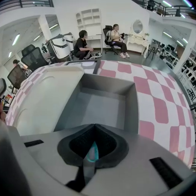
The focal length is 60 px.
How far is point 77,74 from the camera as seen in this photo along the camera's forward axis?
0.121 metres

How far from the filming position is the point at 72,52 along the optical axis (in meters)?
2.013

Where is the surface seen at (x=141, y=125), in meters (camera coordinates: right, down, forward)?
(0.112, 0.070, 0.122)

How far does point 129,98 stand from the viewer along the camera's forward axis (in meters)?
0.132

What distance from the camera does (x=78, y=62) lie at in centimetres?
28.0

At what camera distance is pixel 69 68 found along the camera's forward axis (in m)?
0.123

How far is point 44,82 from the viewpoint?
0.118 meters

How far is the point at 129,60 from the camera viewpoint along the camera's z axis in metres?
1.660

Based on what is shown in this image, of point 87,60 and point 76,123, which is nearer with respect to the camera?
point 76,123

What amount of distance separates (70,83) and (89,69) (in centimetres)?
16.0

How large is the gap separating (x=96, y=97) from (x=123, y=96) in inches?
3.09

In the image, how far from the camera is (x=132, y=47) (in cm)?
188.8

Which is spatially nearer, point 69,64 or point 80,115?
point 80,115

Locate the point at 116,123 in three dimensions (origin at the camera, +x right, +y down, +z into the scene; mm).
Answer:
(44, 62, 131)

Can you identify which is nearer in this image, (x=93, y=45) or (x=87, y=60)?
(x=87, y=60)

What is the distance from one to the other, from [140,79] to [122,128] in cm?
19.8

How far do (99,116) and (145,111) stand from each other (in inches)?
5.06

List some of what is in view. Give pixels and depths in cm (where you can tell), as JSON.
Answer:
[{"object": "cream lid", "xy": [48, 95]}, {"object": "open box", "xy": [101, 105], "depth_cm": 15.4}, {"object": "scissors", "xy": [92, 153]}]
